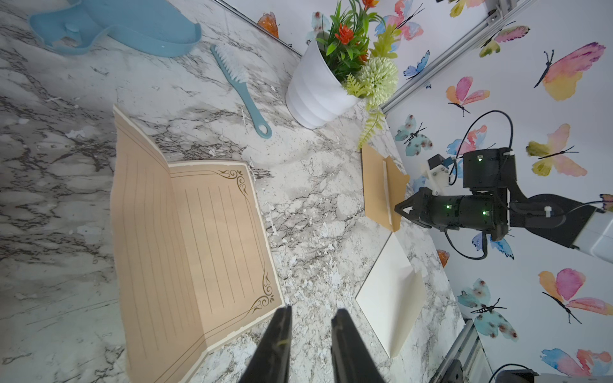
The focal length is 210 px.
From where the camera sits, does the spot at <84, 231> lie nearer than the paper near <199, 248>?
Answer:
yes
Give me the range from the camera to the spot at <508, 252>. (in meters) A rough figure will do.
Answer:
0.60 meters
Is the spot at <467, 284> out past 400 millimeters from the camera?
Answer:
yes
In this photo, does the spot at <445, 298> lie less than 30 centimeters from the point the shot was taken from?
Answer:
no
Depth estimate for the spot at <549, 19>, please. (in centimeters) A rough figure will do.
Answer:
55 centimeters
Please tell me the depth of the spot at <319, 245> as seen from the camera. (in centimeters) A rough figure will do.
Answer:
35 centimeters
